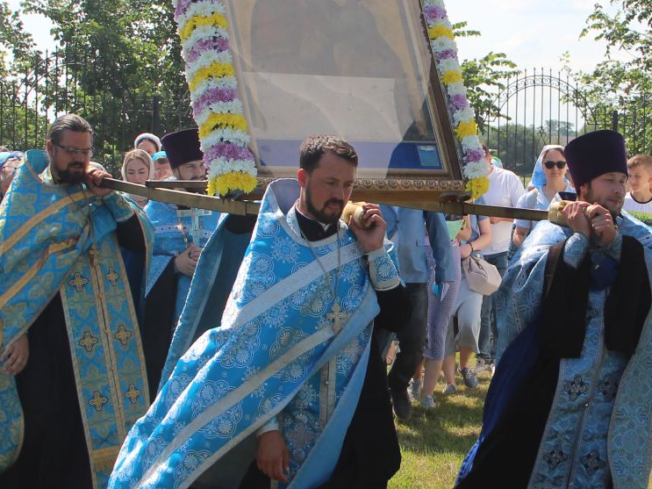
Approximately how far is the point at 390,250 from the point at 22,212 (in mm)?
2131

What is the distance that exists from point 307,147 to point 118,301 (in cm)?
200

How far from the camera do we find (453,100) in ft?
19.1

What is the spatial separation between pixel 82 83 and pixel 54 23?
157 cm

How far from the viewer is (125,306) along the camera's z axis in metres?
6.02

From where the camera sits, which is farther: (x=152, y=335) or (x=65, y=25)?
(x=65, y=25)

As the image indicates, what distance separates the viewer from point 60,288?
5925mm

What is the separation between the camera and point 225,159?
5.23m

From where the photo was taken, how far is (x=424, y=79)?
5.81m

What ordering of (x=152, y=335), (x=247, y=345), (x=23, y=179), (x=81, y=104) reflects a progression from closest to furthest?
(x=247, y=345), (x=23, y=179), (x=152, y=335), (x=81, y=104)

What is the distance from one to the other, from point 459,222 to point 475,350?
1.87 meters

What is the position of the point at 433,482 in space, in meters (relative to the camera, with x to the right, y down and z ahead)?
(0.56, 1.22, 6.58)

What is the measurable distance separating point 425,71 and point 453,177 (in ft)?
1.74

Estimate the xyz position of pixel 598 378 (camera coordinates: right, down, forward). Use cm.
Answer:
(100, 49, 468)

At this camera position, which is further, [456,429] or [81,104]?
[81,104]

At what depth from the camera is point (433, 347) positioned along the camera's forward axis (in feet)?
28.2

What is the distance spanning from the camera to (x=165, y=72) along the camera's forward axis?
19227mm

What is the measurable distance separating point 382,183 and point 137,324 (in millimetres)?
1416

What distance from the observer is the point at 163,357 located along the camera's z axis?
711 cm

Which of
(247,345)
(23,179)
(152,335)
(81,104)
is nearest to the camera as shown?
(247,345)

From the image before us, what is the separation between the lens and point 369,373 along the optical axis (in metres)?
4.39

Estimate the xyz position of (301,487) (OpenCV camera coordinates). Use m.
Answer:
(-0.08, 0.80, 4.26)

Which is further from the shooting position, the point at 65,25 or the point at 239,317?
the point at 65,25
